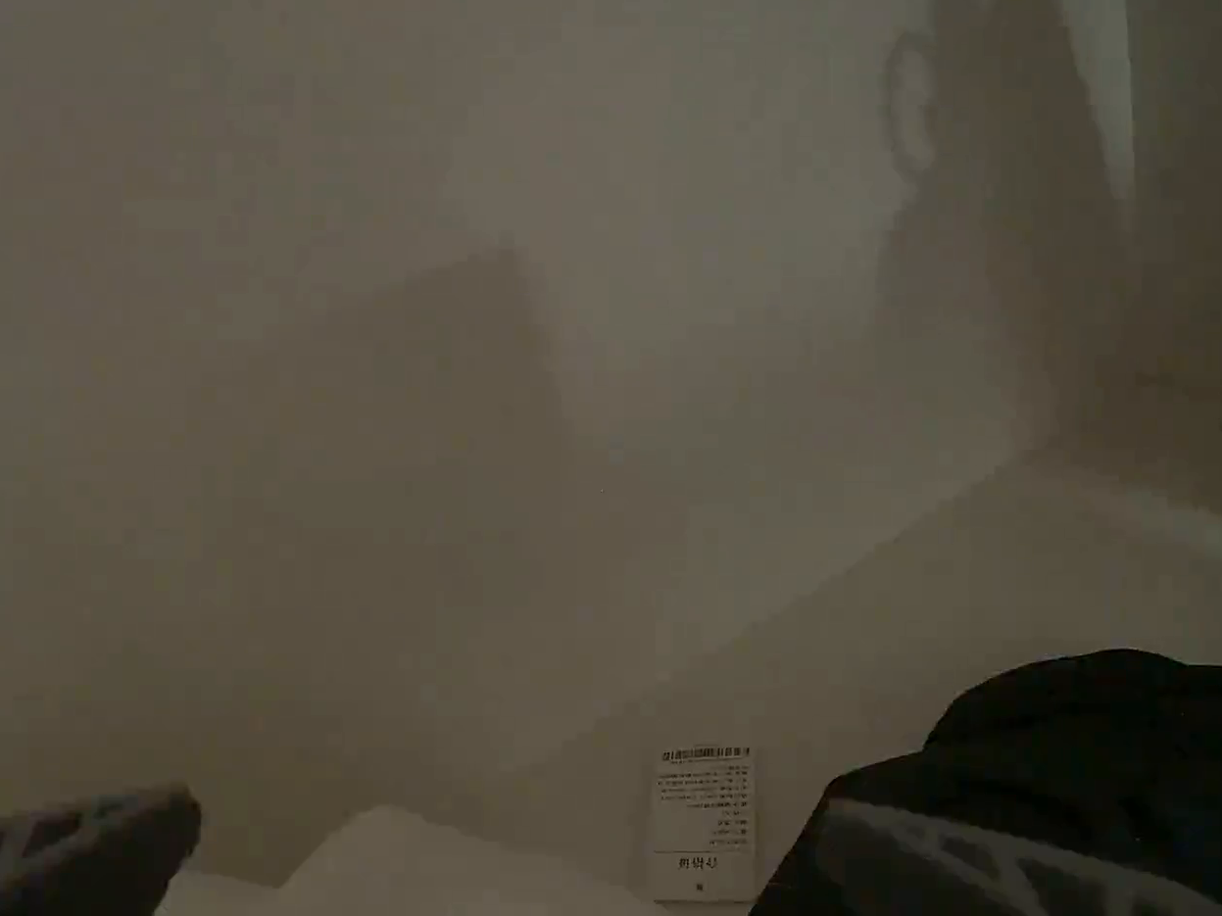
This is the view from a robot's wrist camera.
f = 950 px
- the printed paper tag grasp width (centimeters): 5.2
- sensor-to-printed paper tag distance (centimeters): 45.6
